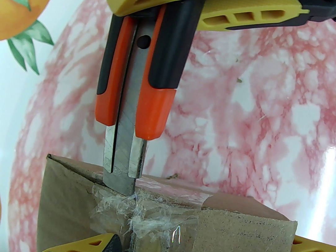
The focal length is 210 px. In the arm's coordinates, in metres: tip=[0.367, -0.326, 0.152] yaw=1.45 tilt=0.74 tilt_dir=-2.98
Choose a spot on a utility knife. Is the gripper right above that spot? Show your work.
Utility knife: at (145, 76)
Where the gripper would land: (182, 239)
Offset right in the picture ≈ -0.002 m
Offset up in the picture ≈ 0.060 m
Picture right, in the arm's axes = (cos(yaw), sin(yaw)) = (cos(1.45), sin(1.45)) = (0.121, 0.993)
Picture up, in the arm's axes = (-sin(yaw), cos(yaw)) = (-0.993, 0.121)
Move = offset right × picture right + offset up × picture up = -0.002 × (0.121, 0.993) + 0.060 × (-0.993, 0.121) = (-0.060, 0.005) m
Goal = tip + move = (0.367, -0.326) + (-0.060, 0.005) = (0.307, -0.321) m
Length of the move = √((-0.060)² + 0.005²) = 0.060 m
Lined up (within 0.02 m)? 0.060 ≥ 0.02, so no
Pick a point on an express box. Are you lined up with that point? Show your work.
Express box: at (235, 237)
Where the gripper would land: (182, 239)
Offset right in the picture ≈ 0.025 m
Offset up in the picture ≈ 0.005 m
Picture right, in the arm's axes = (cos(yaw), sin(yaw)) = (cos(1.45), sin(1.45)) = (0.121, 0.993)
Picture up, in the arm's axes = (-sin(yaw), cos(yaw)) = (-0.993, 0.121)
Move = offset right × picture right + offset up × picture up = 0.025 × (0.121, 0.993) + 0.005 × (-0.993, 0.121) = (-0.002, 0.025) m
Goal = tip + move = (0.367, -0.326) + (-0.002, 0.025) = (0.365, -0.301) m
Length of the move = √((-0.002)² + 0.025²) = 0.025 m
Lined up (within 0.02 m)? 0.025 ≥ 0.02, so no
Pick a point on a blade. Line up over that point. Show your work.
Blade: at (122, 157)
Where the gripper would land: (182, 239)
Offset right in the picture ≈ -0.022 m
Offset up in the picture ≈ 0.038 m
Picture right, in the arm's axes = (cos(yaw), sin(yaw)) = (cos(1.45), sin(1.45)) = (0.121, 0.993)
Picture up, in the arm's axes = (-sin(yaw), cos(yaw)) = (-0.993, 0.121)
Move = offset right × picture right + offset up × picture up = -0.022 × (0.121, 0.993) + 0.038 × (-0.993, 0.121) = (-0.040, -0.017) m
Goal = tip + move = (0.367, -0.326) + (-0.040, -0.017) = (0.327, -0.343) m
Length of the move = √((-0.040)² + (-0.017)²) = 0.043 m
Lined up to begin with (within 0.02 m)? 0.043 ≥ 0.02, so no
